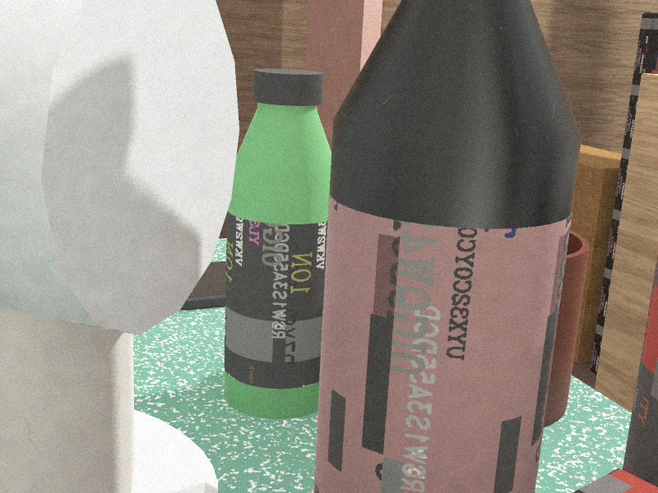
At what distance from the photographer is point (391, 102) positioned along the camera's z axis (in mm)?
212

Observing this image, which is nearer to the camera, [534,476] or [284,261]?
[534,476]

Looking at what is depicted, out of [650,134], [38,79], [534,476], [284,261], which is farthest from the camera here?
[650,134]

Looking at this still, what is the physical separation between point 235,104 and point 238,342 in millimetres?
152

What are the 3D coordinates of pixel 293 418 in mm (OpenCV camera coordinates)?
(-16, 78, 377)

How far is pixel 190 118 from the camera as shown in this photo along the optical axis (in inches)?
8.72

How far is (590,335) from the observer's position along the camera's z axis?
6.727 feet

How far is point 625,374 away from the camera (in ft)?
2.77

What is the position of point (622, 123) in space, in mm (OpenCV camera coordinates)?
(1055, -442, 2995)

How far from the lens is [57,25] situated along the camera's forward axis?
16.9 cm

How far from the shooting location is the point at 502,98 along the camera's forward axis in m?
0.21

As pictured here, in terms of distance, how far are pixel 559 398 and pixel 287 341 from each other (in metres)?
0.13

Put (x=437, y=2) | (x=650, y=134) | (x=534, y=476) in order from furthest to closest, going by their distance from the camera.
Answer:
1. (x=650, y=134)
2. (x=534, y=476)
3. (x=437, y=2)

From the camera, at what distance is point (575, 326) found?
1.252 ft

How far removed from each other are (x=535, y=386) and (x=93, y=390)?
12.1cm

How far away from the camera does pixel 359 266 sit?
223 millimetres

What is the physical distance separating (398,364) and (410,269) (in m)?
0.03

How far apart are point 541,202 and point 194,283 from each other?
98mm

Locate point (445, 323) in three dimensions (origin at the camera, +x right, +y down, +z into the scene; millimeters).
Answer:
(30, 20, 215)

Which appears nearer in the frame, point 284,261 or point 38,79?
point 38,79

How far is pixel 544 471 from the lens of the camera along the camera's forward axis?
1.129 feet
